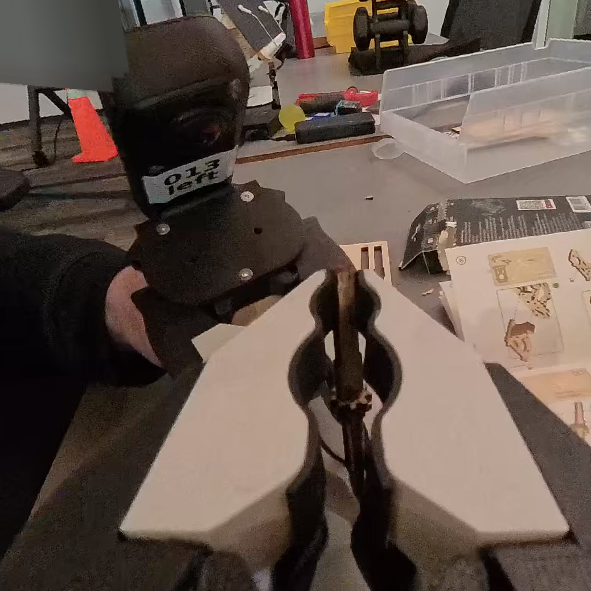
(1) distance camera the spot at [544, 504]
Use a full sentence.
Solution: The spot at [544, 504] has a depth from the camera of 62mm.
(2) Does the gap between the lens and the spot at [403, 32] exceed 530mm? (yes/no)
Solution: yes
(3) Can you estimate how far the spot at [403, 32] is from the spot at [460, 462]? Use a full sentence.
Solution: As the crow flies, the spot at [460, 462] to the spot at [403, 32] is 1285mm.
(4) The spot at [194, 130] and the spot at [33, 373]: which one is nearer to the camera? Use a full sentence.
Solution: Depth-wise, of the spot at [194, 130] and the spot at [33, 373], the nearer is the spot at [194, 130].
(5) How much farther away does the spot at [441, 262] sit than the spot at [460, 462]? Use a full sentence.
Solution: Depth-wise, the spot at [441, 262] exceeds the spot at [460, 462] by 303mm.
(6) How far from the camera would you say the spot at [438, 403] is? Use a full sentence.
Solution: The distance between the lens and the spot at [438, 403] is 81mm.
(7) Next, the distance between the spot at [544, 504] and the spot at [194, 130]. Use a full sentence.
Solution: The real-world distance between the spot at [544, 504] and the spot at [194, 130] is approximately 147mm.
